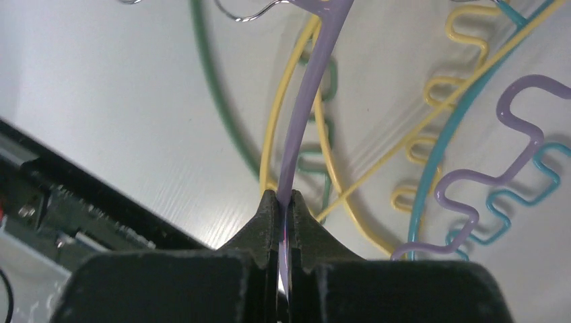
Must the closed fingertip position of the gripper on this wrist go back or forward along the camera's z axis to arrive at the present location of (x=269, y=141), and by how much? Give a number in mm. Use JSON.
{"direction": "forward", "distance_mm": 96}

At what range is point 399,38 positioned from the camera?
219mm

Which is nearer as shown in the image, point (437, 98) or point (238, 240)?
point (238, 240)

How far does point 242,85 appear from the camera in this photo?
255 mm

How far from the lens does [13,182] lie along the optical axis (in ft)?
1.110

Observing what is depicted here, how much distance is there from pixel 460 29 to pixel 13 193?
1.617 ft

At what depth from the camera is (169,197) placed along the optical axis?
1.025ft

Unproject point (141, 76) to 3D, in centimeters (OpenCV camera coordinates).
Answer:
(-13.8, -8.0, 27.2)

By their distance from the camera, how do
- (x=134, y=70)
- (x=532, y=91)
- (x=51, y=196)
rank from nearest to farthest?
(x=532, y=91)
(x=134, y=70)
(x=51, y=196)

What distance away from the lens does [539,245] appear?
0.250m

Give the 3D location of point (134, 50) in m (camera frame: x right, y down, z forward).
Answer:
(-0.141, -0.102, 0.264)

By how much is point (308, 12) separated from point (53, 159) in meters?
0.326

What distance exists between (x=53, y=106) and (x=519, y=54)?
425 mm

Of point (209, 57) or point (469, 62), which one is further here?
point (209, 57)

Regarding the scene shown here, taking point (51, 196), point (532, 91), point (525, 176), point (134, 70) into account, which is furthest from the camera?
point (51, 196)

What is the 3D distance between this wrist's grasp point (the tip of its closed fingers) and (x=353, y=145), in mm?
123

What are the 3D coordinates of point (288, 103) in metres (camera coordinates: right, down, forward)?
(0.000, -0.050, 0.252)

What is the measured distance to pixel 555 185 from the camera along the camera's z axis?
231 millimetres

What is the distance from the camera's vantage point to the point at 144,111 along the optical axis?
0.283 meters

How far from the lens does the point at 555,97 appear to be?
21.1 centimetres

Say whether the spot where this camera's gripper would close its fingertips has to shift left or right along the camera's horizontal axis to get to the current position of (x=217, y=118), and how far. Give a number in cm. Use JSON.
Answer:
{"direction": "left", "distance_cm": 6.4}

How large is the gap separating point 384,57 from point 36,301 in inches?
22.17

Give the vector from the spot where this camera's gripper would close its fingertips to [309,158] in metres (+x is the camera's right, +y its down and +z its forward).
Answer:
(0.021, -0.020, 0.115)

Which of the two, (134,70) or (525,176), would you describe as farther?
(134,70)

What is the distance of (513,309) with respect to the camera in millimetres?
276

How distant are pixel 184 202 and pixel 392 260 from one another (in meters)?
0.305

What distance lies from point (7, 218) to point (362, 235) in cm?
43.7
